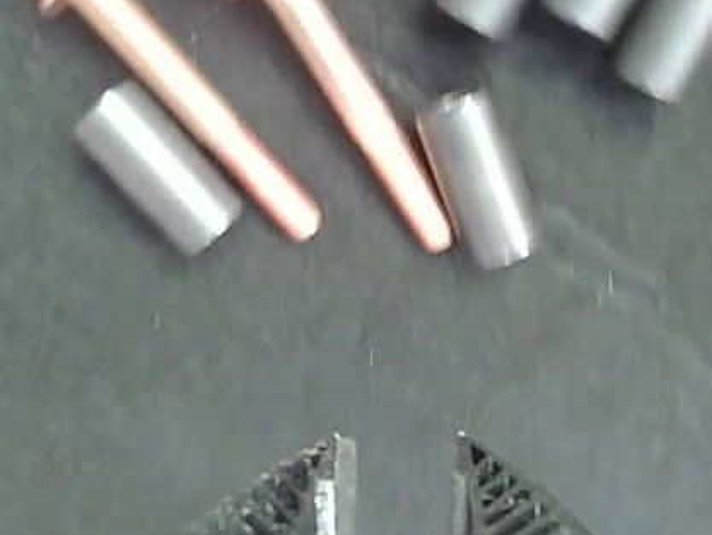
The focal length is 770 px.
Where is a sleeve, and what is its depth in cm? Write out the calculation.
Position in the image: (477, 180)
Edge pixels: (443, 97), (514, 263)
Span in pixels = sqrt((514 - 443)^2 + (263 - 97)^2) = 181 px
True span ≈ 4.0 cm
Depth = focal length * true span / span in pixels = 770 * 4.0 / 181 = 17.0 cm
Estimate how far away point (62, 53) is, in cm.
16.4
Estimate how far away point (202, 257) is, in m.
0.185
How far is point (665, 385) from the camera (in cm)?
19.9
